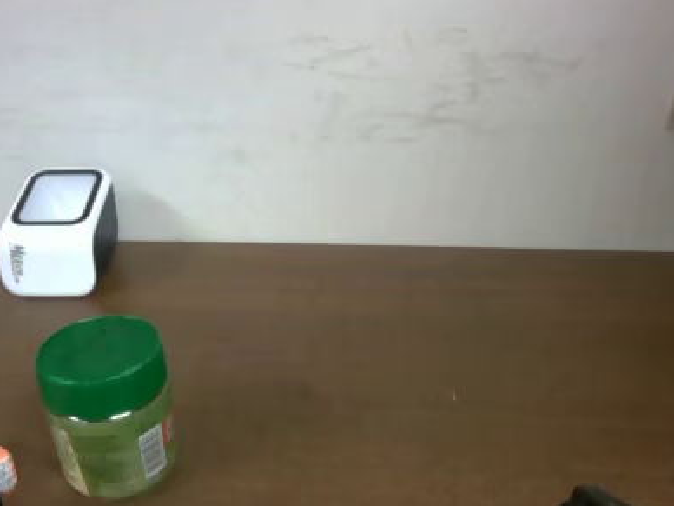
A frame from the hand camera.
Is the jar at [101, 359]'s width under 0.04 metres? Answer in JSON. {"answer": false}
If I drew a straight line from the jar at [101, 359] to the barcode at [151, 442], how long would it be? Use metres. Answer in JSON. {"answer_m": 0.054}
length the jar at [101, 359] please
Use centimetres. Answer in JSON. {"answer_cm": 10.0}
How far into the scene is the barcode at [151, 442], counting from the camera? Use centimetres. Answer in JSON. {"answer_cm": 30.4}
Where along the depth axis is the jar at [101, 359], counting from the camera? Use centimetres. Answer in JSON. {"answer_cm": 29.0}
